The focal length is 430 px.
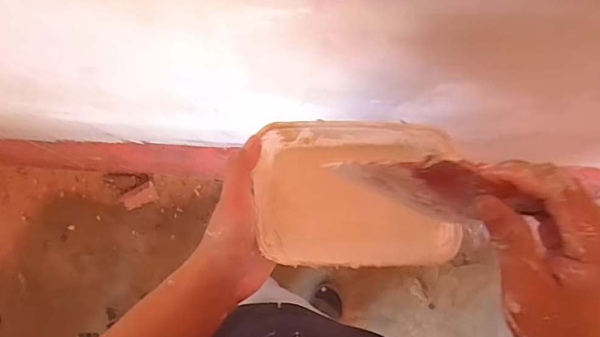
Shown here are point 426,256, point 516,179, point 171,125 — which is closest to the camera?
point 516,179

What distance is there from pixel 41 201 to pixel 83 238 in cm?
19.0

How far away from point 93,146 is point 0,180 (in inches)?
16.21

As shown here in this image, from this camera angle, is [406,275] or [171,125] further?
[406,275]

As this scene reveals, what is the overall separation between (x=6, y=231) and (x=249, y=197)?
1504mm

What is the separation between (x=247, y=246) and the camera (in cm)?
35.1

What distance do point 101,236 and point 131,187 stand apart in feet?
0.66

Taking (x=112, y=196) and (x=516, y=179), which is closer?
(x=516, y=179)

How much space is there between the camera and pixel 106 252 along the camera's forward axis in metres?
1.50

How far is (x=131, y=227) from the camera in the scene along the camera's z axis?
1503 mm

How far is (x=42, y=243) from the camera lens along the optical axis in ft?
4.83

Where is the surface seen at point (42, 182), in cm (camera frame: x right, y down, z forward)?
(-89.1, 4.9, 147.9)

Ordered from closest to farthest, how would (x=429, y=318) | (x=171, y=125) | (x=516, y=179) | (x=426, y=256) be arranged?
1. (x=516, y=179)
2. (x=426, y=256)
3. (x=171, y=125)
4. (x=429, y=318)

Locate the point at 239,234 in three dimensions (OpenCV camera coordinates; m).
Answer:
(-0.048, 0.053, 0.342)

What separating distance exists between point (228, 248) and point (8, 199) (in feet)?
4.94

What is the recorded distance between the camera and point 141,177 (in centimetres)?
148.1

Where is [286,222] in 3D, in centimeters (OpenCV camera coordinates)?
(-1.3, 5.0, 40.0)

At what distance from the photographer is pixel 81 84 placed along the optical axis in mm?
731

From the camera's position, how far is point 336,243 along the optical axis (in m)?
0.39

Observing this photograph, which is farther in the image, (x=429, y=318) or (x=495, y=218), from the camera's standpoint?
(x=429, y=318)

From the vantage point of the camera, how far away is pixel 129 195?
148.5 centimetres

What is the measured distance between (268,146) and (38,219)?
4.639ft

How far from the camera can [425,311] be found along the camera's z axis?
1.37 meters
